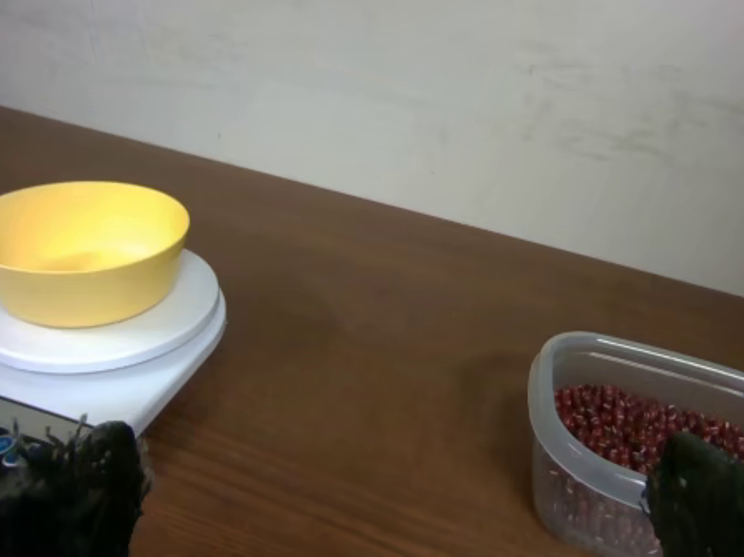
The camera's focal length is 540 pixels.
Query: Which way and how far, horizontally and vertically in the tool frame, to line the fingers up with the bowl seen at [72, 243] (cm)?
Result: 22.7 left, 7.2 down
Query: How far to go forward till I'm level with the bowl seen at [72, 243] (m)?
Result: 0.262
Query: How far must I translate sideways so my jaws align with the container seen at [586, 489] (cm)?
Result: 8.4 right
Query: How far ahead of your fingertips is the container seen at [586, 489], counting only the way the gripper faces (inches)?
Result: 4.3
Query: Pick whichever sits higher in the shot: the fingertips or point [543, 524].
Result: the fingertips
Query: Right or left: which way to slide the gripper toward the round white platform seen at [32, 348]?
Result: left
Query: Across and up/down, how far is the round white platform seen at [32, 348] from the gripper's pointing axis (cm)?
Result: 20.3 left, 9.5 down
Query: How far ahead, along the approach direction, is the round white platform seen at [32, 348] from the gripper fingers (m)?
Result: 0.171
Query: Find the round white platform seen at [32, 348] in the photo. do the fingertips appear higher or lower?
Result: lower
